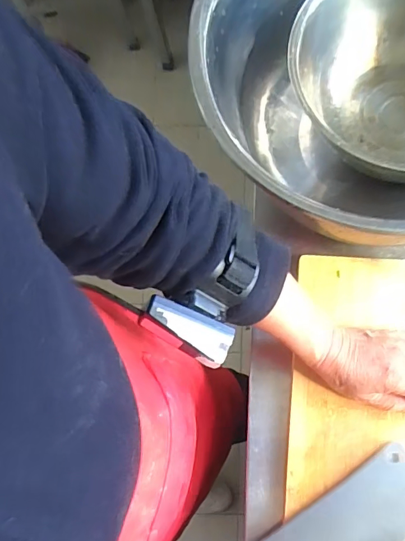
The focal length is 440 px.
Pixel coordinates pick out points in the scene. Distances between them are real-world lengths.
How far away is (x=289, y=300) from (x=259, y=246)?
0.06m

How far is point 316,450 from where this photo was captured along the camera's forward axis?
0.39 meters

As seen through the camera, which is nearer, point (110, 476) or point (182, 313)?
point (110, 476)

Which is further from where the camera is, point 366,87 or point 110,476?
point 366,87

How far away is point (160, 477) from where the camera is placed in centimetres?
33.4

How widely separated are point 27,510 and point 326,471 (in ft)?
1.05

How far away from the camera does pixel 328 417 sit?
1.322 feet

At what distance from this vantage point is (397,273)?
0.45 meters

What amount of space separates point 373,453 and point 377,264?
0.662 ft

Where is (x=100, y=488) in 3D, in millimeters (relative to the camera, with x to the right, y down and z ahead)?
(-39, 86, 165)

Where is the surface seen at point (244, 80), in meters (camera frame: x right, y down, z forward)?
(0.058, -0.210, 0.569)

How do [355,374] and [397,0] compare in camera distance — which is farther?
[397,0]

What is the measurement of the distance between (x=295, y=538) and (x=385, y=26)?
1.904 ft

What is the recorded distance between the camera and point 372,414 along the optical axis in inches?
15.52

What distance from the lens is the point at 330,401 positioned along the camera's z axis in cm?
40.8

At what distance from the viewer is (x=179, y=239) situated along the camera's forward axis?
12.15 inches

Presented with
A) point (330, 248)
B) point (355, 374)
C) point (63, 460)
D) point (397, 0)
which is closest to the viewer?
point (63, 460)

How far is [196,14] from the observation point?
449mm

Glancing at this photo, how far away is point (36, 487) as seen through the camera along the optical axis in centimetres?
14.5

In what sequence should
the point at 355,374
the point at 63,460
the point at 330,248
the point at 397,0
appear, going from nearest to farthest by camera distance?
the point at 63,460, the point at 355,374, the point at 330,248, the point at 397,0

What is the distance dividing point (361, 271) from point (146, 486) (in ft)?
1.01

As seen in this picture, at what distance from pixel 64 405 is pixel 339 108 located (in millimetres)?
521

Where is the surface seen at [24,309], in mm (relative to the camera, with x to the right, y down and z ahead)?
(-51, 14, 142)
